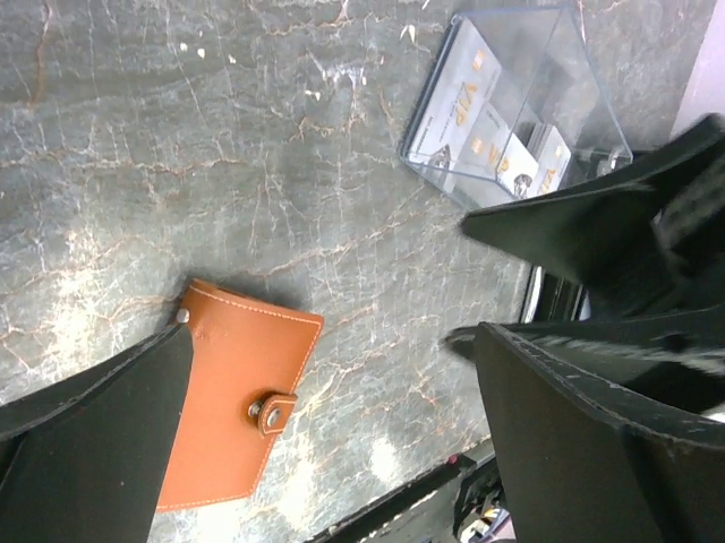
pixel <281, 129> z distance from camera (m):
0.22
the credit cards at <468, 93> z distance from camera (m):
0.31
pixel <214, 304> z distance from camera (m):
0.20
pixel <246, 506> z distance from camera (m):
0.28
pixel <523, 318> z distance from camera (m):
0.49
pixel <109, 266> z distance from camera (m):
0.18
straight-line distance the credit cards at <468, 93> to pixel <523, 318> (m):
0.25
